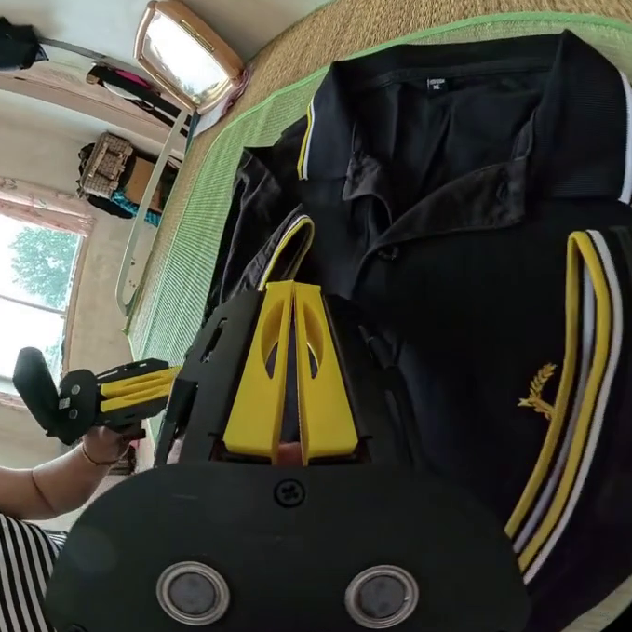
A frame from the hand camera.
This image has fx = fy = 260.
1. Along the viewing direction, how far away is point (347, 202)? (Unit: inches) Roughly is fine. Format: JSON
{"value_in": 11}
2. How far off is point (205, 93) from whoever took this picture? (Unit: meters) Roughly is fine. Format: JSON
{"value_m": 0.78}
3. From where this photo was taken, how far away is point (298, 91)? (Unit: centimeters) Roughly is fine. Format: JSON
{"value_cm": 39}
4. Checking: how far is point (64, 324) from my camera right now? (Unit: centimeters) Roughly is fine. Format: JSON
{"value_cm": 278}
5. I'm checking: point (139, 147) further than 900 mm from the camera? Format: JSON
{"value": true}
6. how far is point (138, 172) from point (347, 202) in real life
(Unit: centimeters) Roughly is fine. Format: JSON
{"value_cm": 309}
